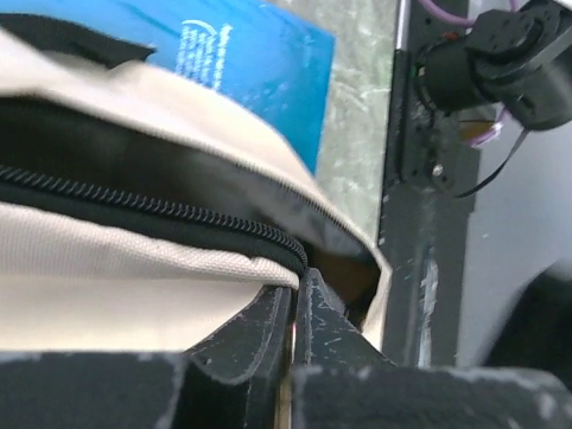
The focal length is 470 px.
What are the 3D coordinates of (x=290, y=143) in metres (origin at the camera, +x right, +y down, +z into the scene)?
(0.003, -0.050, 0.331)

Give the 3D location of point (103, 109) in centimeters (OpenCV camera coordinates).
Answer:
(-8.0, -4.6, 21.0)

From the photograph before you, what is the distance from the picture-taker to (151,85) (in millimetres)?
254

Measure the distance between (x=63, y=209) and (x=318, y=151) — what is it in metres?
0.224

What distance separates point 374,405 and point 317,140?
12.56 inches

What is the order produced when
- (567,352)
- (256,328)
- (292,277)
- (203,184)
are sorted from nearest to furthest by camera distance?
(256,328) → (292,277) → (567,352) → (203,184)

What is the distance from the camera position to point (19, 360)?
0.036 metres

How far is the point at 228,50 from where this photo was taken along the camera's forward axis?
307 millimetres

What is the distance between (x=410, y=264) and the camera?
0.425 m

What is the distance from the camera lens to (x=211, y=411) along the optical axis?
0.046 metres

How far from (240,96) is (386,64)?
6.45 inches

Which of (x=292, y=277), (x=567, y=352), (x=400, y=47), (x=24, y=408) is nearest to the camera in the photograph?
(x=24, y=408)

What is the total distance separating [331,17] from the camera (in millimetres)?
379

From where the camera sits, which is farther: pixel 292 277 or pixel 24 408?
pixel 292 277

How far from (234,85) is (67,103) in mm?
124

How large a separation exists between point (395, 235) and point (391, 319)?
7.7 centimetres

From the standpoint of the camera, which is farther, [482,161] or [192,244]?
[482,161]

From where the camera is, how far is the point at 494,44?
324 millimetres

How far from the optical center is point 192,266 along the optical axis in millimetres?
142

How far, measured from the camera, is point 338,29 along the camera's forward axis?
38.2cm

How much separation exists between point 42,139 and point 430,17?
356mm

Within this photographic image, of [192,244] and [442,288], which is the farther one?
[442,288]

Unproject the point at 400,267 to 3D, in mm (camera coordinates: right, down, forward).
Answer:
(105, 48, 419)
